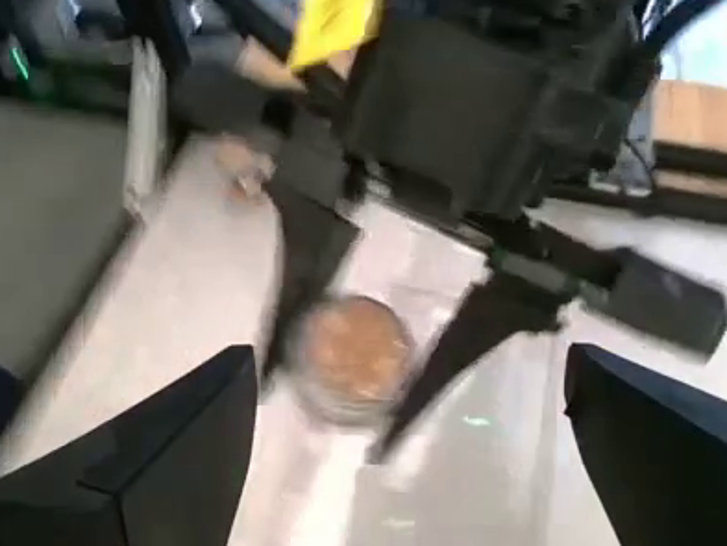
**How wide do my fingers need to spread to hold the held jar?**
1.6 in.

